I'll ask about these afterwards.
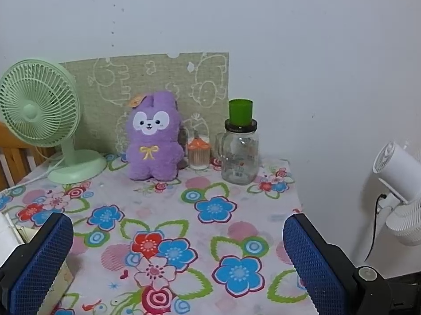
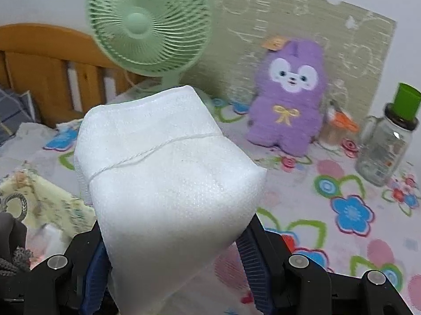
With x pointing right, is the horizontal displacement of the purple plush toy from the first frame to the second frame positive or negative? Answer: Positive
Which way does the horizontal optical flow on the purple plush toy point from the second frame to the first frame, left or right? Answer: Left
